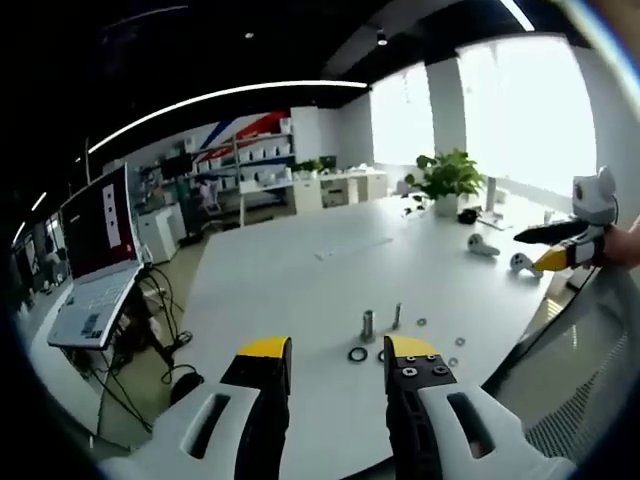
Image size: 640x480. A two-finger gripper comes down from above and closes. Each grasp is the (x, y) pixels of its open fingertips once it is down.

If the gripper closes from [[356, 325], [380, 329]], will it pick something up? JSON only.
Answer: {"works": true}

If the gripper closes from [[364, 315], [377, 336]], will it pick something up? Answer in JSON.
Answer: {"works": true}

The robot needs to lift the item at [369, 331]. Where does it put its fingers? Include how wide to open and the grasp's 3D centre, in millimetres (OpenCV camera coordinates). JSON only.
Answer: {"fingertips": [[357, 326], [379, 326]], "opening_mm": 39, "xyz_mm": [61, 145, 358]}

